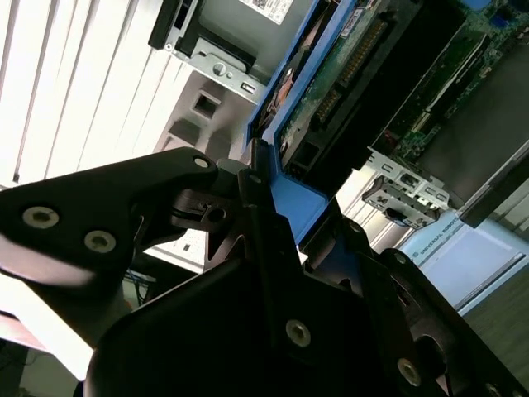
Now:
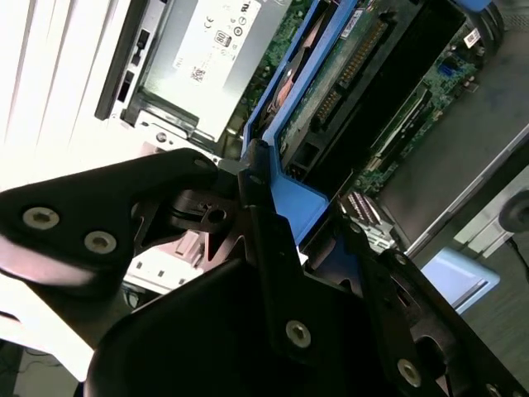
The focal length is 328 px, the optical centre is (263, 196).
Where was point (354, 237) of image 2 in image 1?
on the gripper
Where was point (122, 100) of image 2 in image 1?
[179, 27]
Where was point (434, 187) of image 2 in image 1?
[489, 140]
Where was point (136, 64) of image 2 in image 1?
out of view
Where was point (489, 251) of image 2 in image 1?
[525, 225]
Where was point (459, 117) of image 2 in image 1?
[513, 70]
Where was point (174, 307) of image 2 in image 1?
on the gripper
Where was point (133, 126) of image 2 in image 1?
[189, 56]
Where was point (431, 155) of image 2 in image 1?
[481, 112]
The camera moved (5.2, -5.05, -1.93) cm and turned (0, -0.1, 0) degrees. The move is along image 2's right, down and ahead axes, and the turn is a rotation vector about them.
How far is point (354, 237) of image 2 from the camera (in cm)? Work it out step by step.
In image 1: it moves with the camera, so can't triangulate
Depth: about 12.1 cm
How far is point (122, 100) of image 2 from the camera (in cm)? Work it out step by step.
In image 1: (179, 27)
Lens distortion: small
With the camera's turn undone = (179, 27) rotated by (0, 0.1, 0) degrees = (180, 27)
Shift in y = 27 - 100 = -73 px
Pixels from centre = 27 - 196 = -169 px
Depth = (focal length * move down - pixels from centre * move ahead) / shift = (328 * (-5.05) - (-169) * (-1.93)) / (-73) = (-1656.4 - 326.17) / (-73) = -1982.57 / (-73) = 27.2 cm
